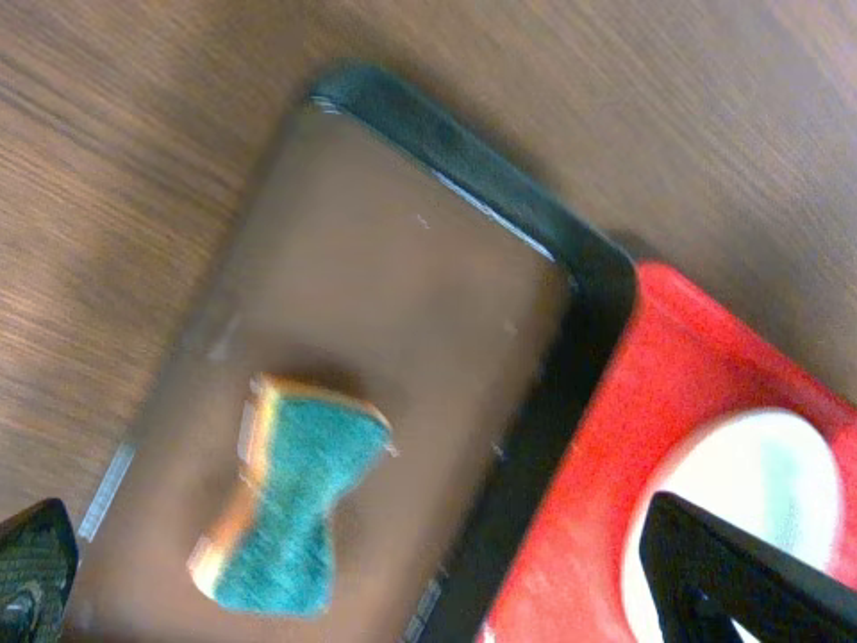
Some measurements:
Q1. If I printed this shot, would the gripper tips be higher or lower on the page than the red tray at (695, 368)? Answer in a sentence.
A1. In the shot, the gripper tips appear lower than the red tray at (695, 368).

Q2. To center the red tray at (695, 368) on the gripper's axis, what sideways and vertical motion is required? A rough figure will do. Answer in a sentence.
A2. In the gripper's frame, pointing the fingers straight at the red tray at (695, 368) calls for a shift of 207mm to the right and 111mm down.

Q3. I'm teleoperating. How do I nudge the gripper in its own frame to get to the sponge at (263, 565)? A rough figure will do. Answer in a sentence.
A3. Move the gripper 40mm to the left, 118mm down and 96mm forward.

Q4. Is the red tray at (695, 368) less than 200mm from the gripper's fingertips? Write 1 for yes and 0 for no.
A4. 0

